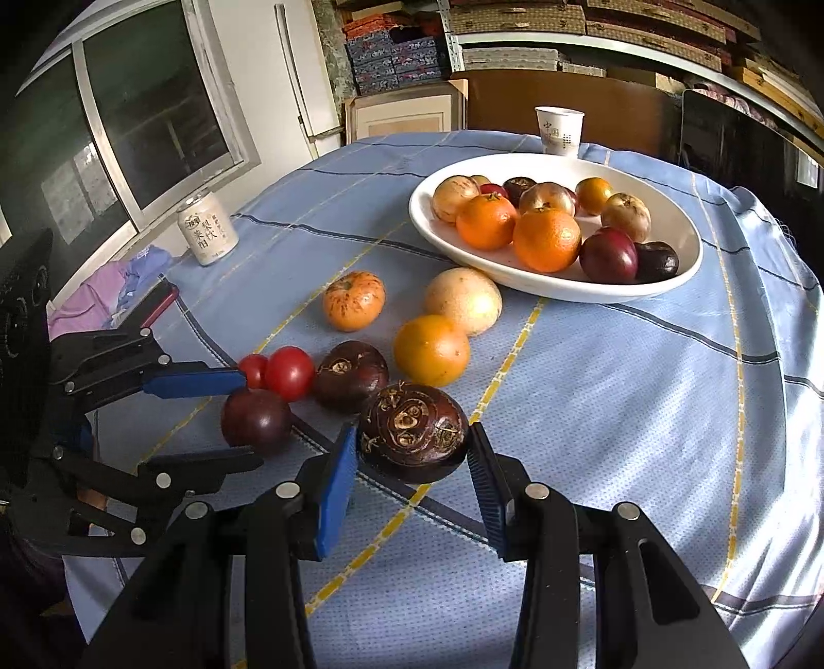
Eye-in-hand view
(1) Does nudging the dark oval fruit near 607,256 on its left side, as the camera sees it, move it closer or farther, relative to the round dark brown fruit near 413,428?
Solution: farther
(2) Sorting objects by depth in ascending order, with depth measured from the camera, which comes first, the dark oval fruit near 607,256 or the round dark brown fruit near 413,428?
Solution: the round dark brown fruit
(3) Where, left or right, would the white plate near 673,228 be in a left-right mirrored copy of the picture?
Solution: left
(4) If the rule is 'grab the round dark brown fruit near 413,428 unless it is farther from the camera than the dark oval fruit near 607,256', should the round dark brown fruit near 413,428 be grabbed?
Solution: yes
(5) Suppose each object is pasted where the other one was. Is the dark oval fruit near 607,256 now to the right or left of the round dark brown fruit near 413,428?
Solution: left
